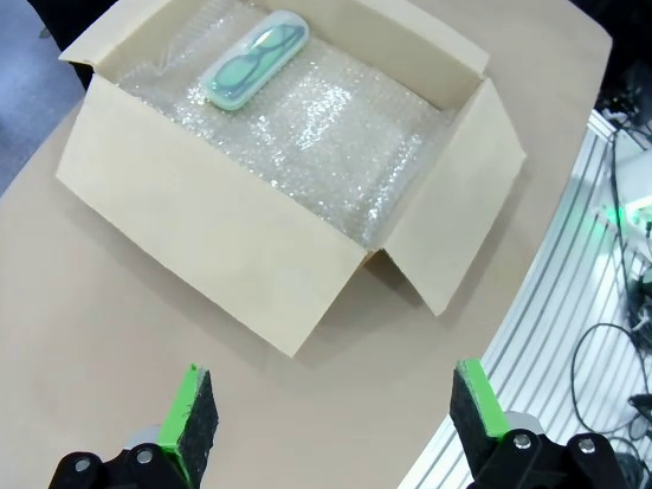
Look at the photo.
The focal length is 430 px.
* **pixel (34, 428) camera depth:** 0.38 m.
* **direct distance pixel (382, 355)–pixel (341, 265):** 0.13 m.
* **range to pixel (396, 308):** 0.47 m.
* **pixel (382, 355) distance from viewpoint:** 0.45 m.
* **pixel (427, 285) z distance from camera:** 0.41 m.
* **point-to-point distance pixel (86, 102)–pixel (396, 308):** 0.41 m.
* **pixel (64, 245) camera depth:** 0.43 m.
